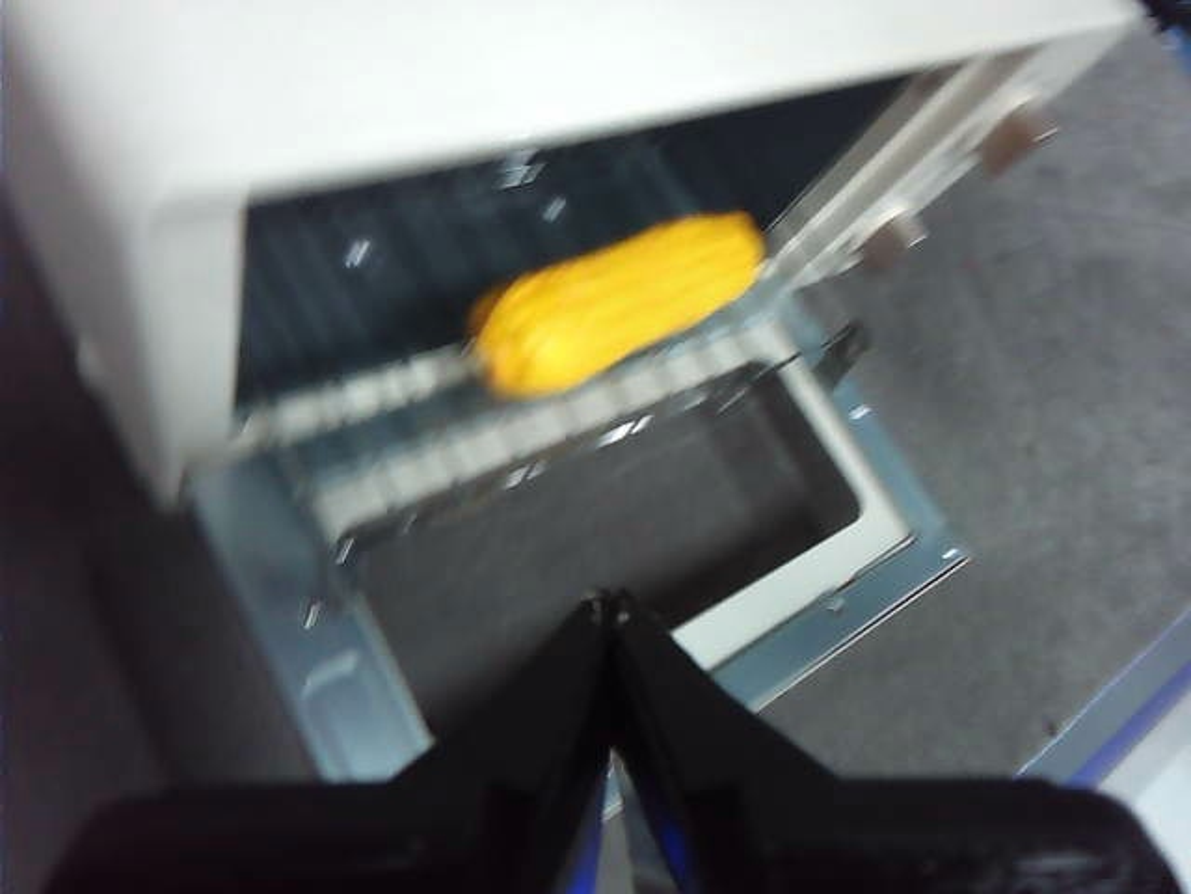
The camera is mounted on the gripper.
1. I'm about to grab the corn. How wide is it?
~1.5 inches.
2. How far away does the corn sit from the point where this was shot?
~11.2 inches.
